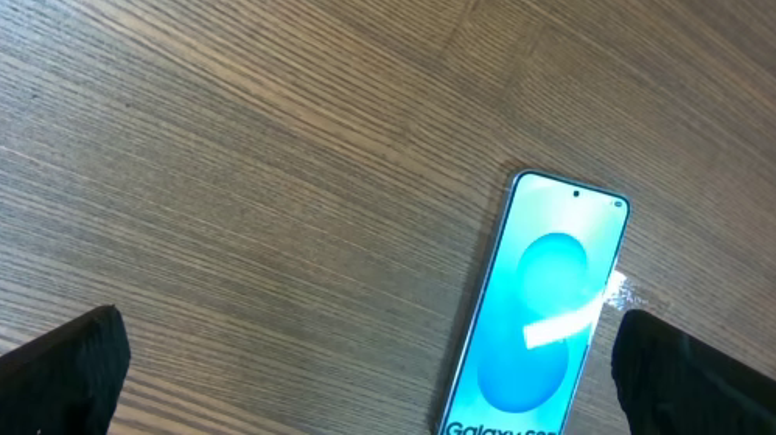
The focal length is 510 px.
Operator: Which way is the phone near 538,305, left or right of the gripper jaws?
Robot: The answer is right.
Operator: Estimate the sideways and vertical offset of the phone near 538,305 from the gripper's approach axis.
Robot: Move the gripper 0.08 metres right and 0.10 metres down.
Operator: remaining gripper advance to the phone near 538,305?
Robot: 0.12 metres in the pointing direction.
